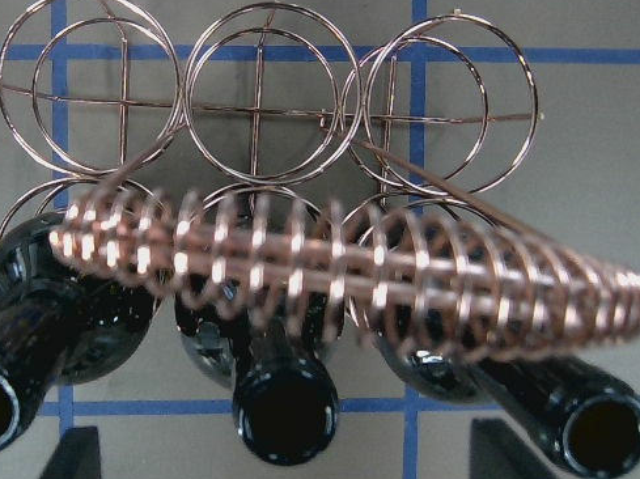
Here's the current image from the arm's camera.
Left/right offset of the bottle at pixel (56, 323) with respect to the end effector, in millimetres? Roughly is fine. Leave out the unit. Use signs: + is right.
-65
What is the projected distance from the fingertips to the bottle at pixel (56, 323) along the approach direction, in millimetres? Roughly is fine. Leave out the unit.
21
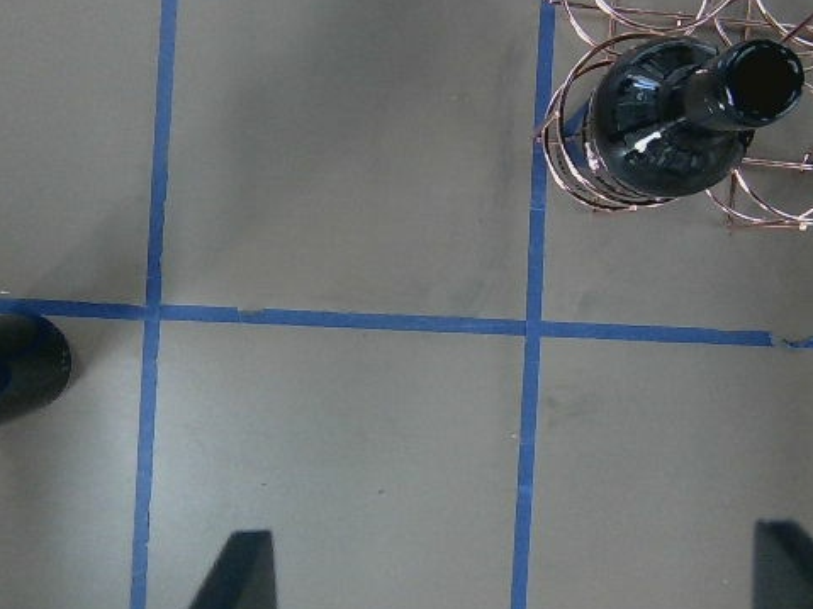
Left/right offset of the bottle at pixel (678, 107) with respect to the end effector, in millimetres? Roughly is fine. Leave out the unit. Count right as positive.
76
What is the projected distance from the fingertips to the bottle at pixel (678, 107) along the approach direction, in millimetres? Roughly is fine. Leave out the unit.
154
